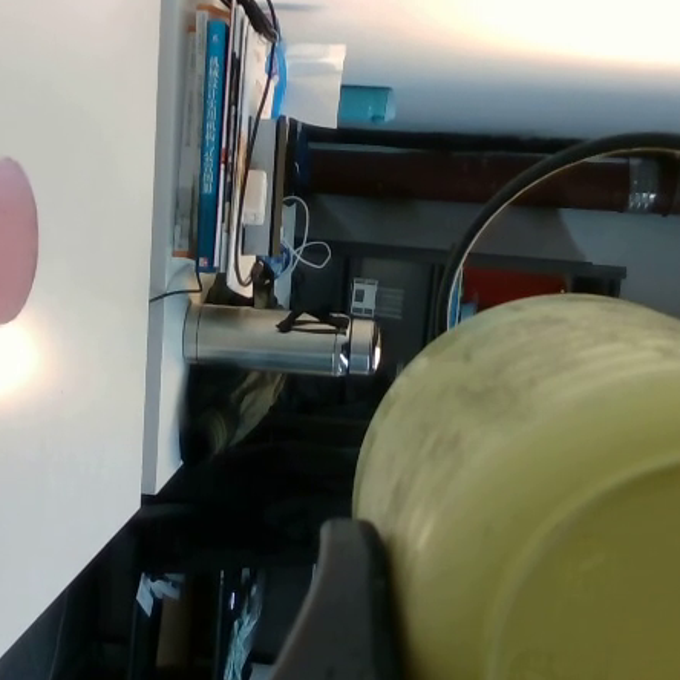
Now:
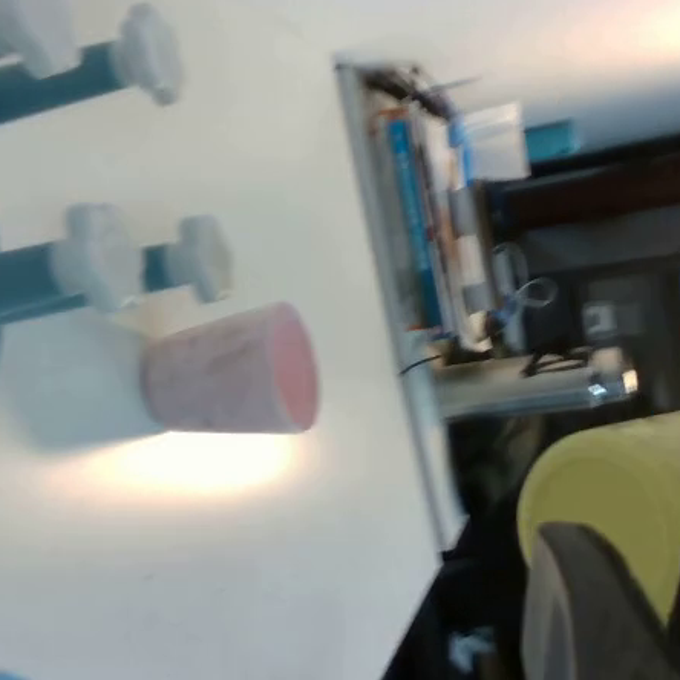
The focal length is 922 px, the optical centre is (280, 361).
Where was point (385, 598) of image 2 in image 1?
[75, 530]
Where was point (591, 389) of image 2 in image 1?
[338, 358]
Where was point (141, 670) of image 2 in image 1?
out of view
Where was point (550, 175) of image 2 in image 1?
[357, 144]
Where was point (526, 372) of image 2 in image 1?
[281, 327]
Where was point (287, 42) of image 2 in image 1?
out of view
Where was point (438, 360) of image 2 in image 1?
[197, 295]
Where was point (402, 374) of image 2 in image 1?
[153, 301]
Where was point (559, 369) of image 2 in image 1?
[314, 331]
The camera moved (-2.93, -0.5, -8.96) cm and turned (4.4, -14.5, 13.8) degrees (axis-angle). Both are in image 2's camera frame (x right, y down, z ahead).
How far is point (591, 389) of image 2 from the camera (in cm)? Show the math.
Same point in image 1: (338, 358)
Lens distortion: small
Without the rotation = (338, 358) rotated by (-4.4, 14.5, -13.8) degrees = (586, 387)
Parallax in x = 586 − 591 = -5 px, too small to triangulate
Depth by eye ≈ 124.7 cm
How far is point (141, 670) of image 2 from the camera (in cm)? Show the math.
Same point in image 1: out of view, so can't triangulate
Depth by eye ≈ 51.3 cm
